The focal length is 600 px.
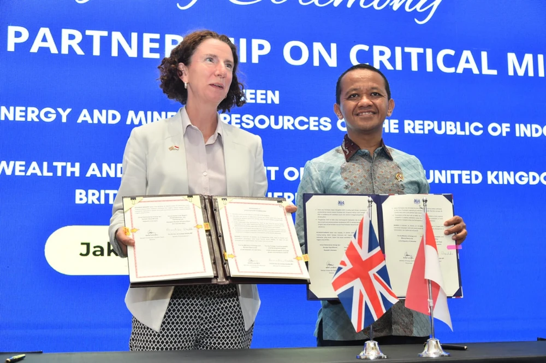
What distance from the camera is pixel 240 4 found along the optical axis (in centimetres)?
404

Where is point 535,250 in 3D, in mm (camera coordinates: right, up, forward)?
(1811, -477, 4137)

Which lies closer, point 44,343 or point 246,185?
point 246,185

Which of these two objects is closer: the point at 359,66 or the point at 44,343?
the point at 359,66

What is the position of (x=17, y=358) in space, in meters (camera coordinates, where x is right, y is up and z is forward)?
(-0.75, -0.52, 1.77)

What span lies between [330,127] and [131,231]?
2.18m

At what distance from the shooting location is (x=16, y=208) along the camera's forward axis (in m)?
3.50

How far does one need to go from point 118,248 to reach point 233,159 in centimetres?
56

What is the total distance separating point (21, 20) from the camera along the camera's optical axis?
3.67 meters

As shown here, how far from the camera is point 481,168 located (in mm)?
4172

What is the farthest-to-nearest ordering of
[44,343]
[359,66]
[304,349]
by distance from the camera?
[44,343] → [359,66] → [304,349]

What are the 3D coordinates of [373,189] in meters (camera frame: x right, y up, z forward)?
(0.44, -0.03, 2.60)

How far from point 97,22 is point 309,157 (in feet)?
5.26

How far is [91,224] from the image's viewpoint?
360 cm

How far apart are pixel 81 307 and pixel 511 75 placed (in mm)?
3333

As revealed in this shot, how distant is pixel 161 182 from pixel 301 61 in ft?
6.70

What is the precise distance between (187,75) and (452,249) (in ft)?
4.21

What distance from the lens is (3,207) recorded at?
3480 mm

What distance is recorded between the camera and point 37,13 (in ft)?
12.2

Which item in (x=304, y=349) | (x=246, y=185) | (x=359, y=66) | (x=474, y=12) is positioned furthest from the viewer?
(x=474, y=12)

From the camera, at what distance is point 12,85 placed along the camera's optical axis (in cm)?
360

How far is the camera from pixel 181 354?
73.5 inches

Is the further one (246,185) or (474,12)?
(474,12)
